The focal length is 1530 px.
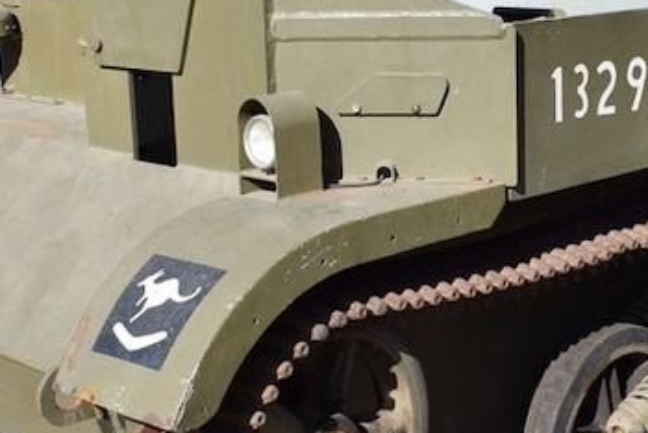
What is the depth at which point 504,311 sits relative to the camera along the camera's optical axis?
4.58 meters

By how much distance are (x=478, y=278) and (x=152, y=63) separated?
1149mm

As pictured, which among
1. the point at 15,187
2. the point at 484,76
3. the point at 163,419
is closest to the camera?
the point at 163,419

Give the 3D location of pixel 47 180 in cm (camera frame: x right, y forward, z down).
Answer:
(-84, 473, -11)

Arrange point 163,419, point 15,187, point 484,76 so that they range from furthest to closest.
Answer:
point 15,187, point 484,76, point 163,419

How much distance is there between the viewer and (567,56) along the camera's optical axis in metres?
4.13

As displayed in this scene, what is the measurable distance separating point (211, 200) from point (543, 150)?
90cm

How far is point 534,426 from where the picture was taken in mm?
4522

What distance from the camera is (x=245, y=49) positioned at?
4214 mm

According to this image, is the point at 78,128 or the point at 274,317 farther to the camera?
the point at 78,128

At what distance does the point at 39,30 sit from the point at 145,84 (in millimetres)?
961

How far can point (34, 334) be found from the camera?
421 cm

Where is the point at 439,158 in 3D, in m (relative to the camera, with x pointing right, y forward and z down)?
(0.31, 4.10, -0.16)

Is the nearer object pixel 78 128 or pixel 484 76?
pixel 484 76

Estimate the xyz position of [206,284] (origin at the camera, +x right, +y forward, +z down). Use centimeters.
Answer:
(-27, 355, 16)

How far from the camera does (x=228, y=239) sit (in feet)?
12.1

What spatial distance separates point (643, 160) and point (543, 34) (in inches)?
25.9

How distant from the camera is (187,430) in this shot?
3384mm

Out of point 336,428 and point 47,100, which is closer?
point 336,428

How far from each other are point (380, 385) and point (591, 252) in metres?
0.71

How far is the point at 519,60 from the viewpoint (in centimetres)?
395

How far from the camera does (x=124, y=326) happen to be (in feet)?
11.9

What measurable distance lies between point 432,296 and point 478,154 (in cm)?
42
